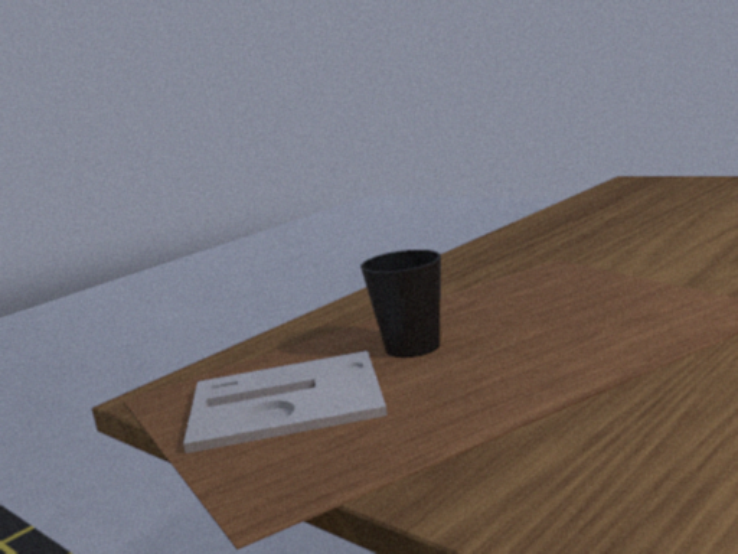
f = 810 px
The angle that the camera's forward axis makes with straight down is 75 deg.
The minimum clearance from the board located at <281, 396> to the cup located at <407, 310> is 2 cm.
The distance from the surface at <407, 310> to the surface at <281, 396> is 14 cm.
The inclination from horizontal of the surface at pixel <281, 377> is 1 deg.
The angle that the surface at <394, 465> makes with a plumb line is 90 deg.
